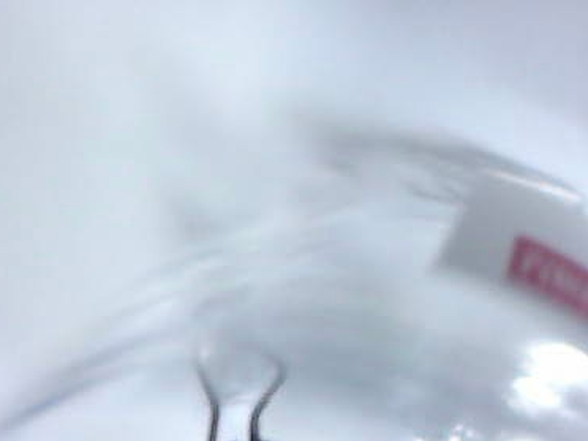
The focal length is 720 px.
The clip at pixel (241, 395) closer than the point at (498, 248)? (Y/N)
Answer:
N
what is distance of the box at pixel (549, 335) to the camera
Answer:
about 11.9 cm
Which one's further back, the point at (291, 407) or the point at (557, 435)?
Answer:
the point at (291, 407)
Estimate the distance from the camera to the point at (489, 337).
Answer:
about 12.4 cm
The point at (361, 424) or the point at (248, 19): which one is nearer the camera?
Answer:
the point at (248, 19)
